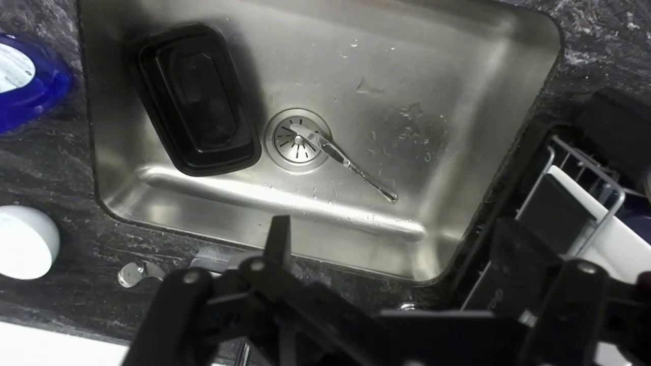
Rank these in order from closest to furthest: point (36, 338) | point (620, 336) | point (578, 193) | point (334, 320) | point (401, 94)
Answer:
point (334, 320) → point (620, 336) → point (578, 193) → point (401, 94) → point (36, 338)

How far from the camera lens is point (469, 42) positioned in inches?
20.60

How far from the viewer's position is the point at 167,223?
0.588 metres

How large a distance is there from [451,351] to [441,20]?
1.703ft

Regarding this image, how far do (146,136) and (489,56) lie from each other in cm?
54.9

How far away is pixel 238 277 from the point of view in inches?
4.45

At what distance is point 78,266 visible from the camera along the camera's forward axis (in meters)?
0.620

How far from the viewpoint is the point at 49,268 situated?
569 mm

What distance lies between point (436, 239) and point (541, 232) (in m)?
0.283

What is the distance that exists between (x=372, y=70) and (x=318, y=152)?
162 millimetres

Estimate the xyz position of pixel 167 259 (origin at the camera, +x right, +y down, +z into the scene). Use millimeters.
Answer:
(-255, 121, 601)

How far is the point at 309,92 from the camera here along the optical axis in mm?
581

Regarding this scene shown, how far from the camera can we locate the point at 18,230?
1.764ft

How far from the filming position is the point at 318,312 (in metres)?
0.087

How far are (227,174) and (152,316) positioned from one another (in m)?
0.591

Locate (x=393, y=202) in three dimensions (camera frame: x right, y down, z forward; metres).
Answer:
(0.123, 0.031, 0.670)

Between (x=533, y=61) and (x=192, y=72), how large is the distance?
0.471 m

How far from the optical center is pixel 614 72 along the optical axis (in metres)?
0.403

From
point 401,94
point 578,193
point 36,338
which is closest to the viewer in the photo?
point 578,193

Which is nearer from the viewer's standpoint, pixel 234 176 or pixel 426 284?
pixel 426 284

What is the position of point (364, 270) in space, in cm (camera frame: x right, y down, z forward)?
(6.2, 13.7, 59.6)

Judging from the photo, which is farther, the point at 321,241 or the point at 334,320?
the point at 321,241

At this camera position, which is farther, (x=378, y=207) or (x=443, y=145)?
(x=378, y=207)
